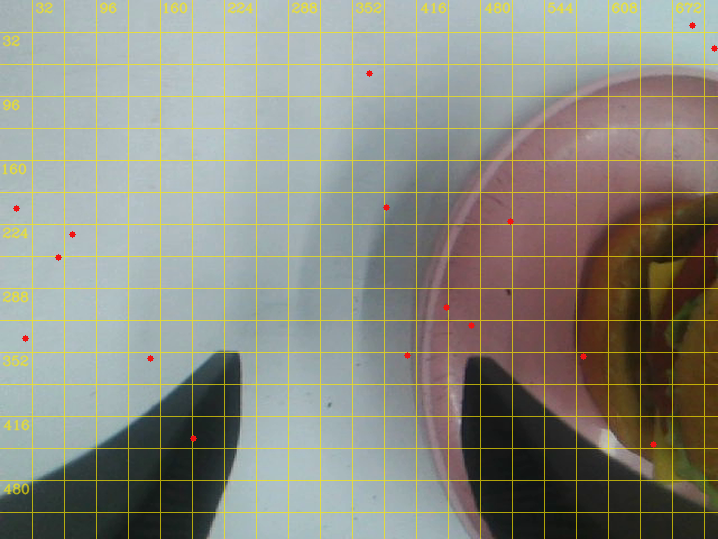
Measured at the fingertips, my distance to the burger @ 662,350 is 11.0 centimeters.
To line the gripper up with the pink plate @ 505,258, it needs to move 5.4 centimeters to the right.
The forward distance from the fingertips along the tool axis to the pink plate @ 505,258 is 8.4 centimeters.
